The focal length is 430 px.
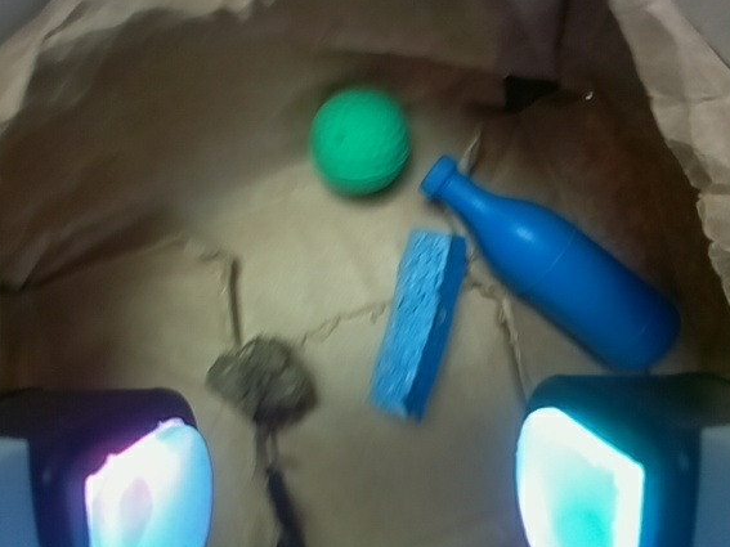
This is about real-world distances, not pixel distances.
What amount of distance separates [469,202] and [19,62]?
14.3cm

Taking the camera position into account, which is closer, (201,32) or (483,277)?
(201,32)

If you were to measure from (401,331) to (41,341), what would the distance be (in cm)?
15.7

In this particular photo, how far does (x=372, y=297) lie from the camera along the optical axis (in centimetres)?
17.9

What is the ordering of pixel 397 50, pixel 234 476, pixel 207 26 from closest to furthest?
pixel 207 26
pixel 397 50
pixel 234 476

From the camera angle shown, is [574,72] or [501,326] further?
[501,326]

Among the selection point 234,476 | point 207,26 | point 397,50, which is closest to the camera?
point 207,26

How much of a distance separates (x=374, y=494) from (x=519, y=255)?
10.9 centimetres

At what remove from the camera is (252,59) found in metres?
0.148

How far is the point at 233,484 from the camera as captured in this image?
0.543 feet

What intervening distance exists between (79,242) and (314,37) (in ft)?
0.427

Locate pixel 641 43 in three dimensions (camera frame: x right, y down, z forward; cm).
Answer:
(5.3, -4.4, 7.8)

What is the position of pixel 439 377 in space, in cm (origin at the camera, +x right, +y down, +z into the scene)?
(3.0, 4.2, 17.3)

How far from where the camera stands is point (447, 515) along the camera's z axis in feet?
0.543

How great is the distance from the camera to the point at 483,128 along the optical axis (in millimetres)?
186

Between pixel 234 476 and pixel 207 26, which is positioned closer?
pixel 207 26

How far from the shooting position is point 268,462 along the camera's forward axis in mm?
167

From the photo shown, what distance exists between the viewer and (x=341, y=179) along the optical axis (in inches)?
6.39

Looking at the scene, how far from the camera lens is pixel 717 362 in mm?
140

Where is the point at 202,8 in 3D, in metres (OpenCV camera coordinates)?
(-0.041, -0.067, 0.102)

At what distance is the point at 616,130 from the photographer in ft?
0.528

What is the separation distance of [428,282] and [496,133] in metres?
0.080
